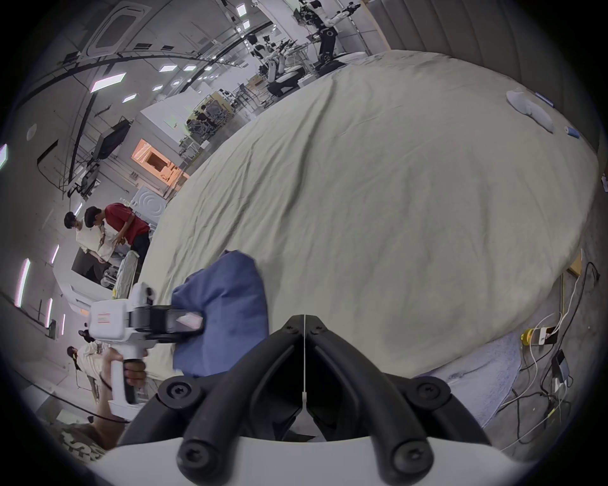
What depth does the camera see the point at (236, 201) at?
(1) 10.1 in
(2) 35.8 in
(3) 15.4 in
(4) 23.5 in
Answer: (3) 15.4 in
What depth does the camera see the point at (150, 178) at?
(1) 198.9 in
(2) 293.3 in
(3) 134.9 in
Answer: (1) 198.9 in
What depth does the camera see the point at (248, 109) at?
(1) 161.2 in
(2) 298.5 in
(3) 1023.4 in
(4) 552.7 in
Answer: (1) 161.2 in
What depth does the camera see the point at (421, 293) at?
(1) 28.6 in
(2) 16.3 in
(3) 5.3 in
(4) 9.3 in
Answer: (3) 5.3 in
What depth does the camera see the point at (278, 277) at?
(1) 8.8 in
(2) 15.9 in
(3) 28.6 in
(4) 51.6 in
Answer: (1) 8.8 in
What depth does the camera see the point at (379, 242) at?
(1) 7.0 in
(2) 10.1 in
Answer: (1) 7.0 in
